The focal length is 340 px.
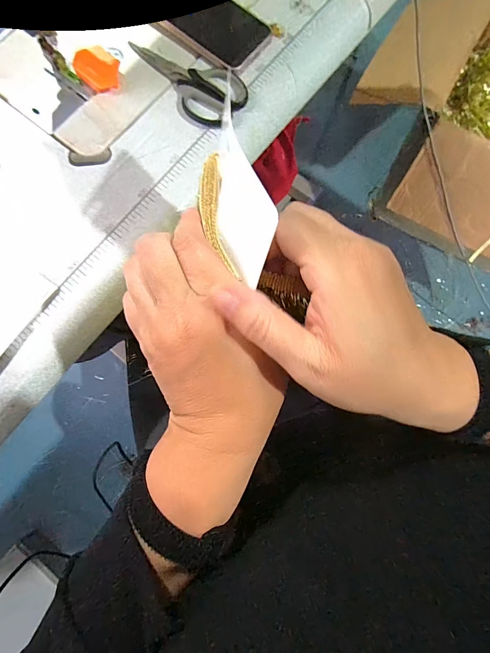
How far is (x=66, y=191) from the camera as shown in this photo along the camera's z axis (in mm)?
341

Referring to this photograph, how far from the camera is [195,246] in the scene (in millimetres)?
179

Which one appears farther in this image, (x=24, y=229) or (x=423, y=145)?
(x=423, y=145)

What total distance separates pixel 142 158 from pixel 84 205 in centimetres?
7.8

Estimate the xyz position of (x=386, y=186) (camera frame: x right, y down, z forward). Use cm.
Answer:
(46.4, -46.2, 110.5)

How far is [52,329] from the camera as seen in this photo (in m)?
0.316

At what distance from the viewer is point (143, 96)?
0.367 metres

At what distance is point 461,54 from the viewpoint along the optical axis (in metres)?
0.777

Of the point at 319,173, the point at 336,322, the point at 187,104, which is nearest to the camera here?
the point at 336,322

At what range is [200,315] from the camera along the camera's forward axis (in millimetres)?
169

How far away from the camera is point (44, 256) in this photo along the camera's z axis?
0.326 meters

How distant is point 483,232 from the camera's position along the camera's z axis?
83.1 cm

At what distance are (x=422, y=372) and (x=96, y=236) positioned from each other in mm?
310

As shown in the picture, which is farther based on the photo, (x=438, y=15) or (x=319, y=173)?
(x=319, y=173)

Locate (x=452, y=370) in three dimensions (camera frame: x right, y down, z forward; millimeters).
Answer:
(112, 24, 182)

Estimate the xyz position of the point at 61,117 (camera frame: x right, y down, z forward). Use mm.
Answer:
(-196, -223, 358)

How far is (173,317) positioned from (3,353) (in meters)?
0.230

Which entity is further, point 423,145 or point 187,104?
point 423,145

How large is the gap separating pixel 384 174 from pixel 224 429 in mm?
1175

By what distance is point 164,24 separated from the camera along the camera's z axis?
1.243 feet

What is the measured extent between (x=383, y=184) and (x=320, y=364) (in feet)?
3.784

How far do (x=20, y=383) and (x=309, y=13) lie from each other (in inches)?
20.55

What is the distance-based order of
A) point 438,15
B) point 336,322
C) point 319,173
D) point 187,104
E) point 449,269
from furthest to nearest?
point 319,173
point 449,269
point 438,15
point 187,104
point 336,322
